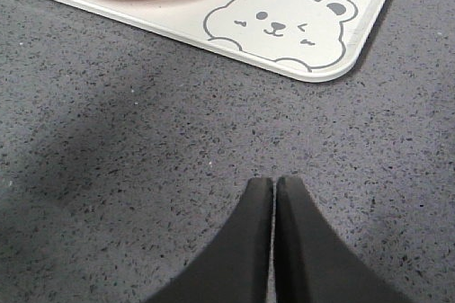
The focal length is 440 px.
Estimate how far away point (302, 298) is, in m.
0.07
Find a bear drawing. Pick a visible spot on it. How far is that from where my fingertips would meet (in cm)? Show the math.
Where the fingertips would meet: at (276, 209), depth ≈ 12.0 cm
Bear drawing: at (290, 28), depth ≈ 34.8 cm
Ahead = object depth − fingertip depth = 34.8 − 12.0 = 22.8 cm
Right of the fingertips ≈ 1.1 cm
Down from the fingertips ≈ -8.6 cm
Total distance = √(ahead² + right² + down²) = √(22.8² + 1.1² + (-8.6)²) = 24.4 cm
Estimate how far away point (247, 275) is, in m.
0.07
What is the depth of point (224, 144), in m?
0.28
